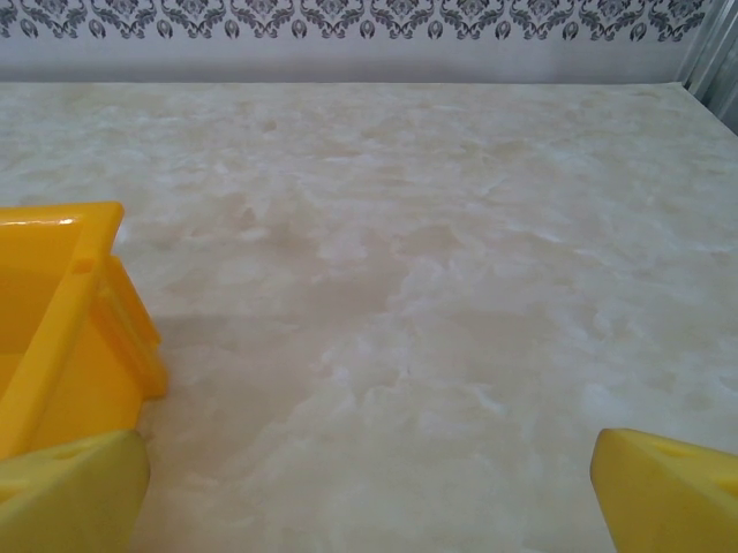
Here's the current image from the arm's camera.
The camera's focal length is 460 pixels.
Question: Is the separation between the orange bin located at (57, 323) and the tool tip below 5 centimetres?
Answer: Nope.

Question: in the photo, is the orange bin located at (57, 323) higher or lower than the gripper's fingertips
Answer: Higher.

